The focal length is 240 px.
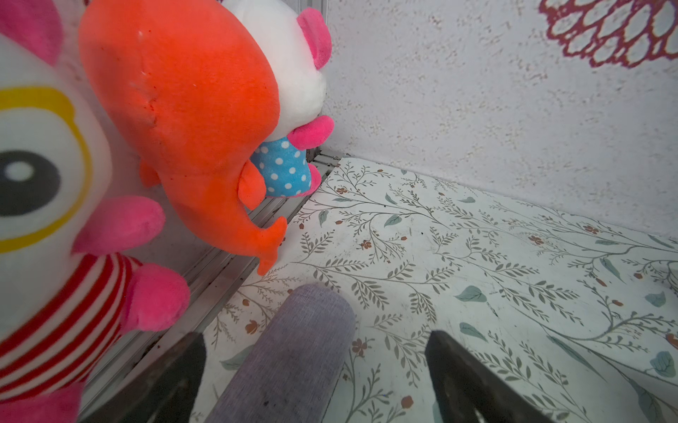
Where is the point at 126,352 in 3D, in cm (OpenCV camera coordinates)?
(-16.5, 11.4, 20.0)

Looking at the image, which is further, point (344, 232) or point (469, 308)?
point (344, 232)

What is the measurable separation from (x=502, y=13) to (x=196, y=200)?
421 mm

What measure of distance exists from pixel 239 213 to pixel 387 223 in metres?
0.198

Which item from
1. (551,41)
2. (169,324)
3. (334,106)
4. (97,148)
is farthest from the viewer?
(334,106)

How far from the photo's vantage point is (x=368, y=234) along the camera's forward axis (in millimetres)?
307

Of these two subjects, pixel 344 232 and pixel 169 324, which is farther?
pixel 344 232

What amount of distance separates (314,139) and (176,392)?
0.749 feet

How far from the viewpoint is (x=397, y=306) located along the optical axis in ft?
0.759

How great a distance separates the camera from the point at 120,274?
0.137 meters

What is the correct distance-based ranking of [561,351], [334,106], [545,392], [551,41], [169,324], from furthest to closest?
[334,106] → [551,41] → [561,351] → [545,392] → [169,324]

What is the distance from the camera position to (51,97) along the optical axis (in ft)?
0.265

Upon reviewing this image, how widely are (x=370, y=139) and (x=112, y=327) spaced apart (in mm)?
439

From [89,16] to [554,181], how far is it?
555mm

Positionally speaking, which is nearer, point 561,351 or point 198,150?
point 198,150

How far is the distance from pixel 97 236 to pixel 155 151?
0.185ft

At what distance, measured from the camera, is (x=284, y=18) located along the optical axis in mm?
179

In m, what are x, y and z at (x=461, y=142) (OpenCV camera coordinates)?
(0.237, -0.107, 0.404)

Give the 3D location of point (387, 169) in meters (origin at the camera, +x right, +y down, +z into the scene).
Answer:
(0.120, -0.069, 0.437)

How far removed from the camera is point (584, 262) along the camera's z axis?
28.9 centimetres

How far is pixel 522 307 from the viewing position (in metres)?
0.239

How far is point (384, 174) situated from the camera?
0.423 meters

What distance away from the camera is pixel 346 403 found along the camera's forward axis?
17.5cm
